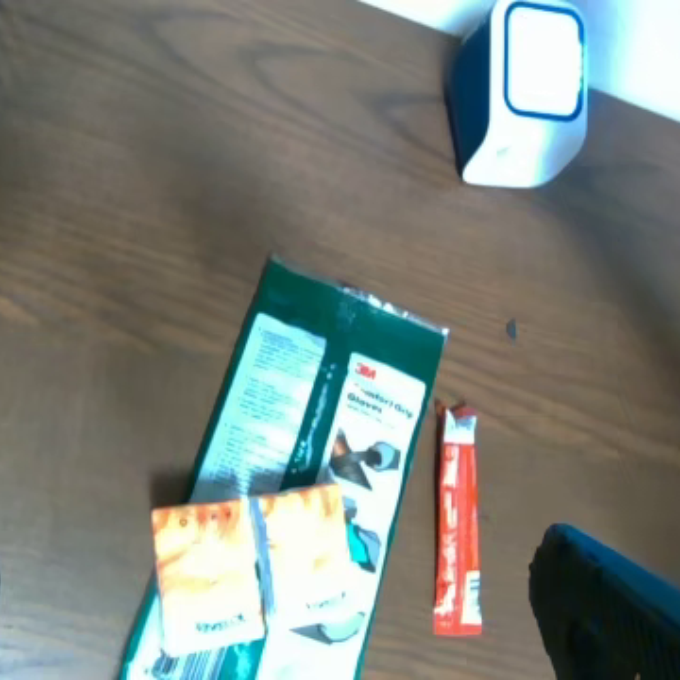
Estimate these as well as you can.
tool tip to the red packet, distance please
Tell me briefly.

It measures 0.349 m.

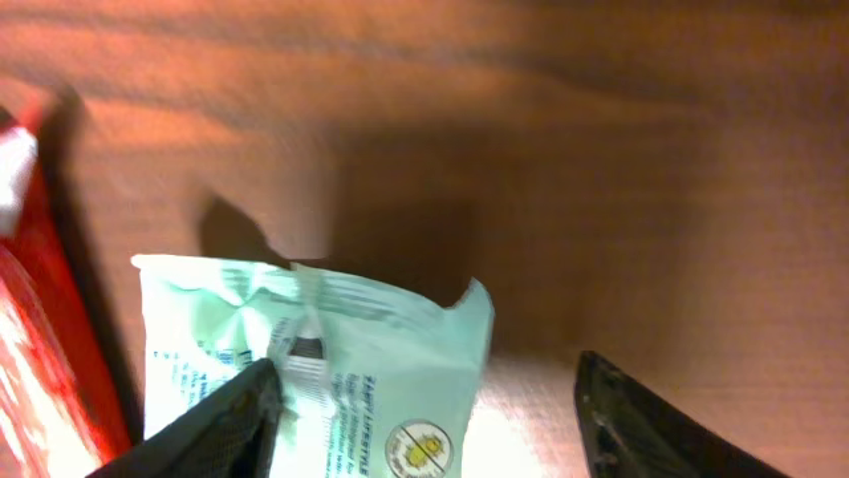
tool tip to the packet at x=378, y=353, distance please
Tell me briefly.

It measures 0.013 m.

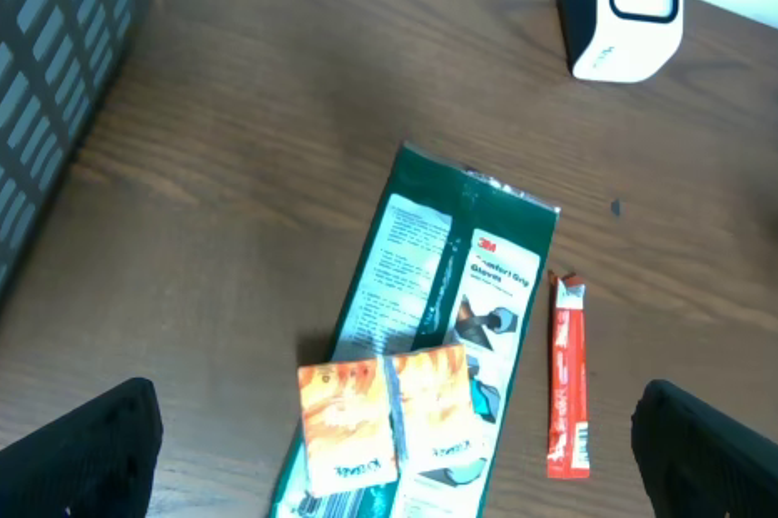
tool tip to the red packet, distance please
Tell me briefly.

It measures 0.348 m.

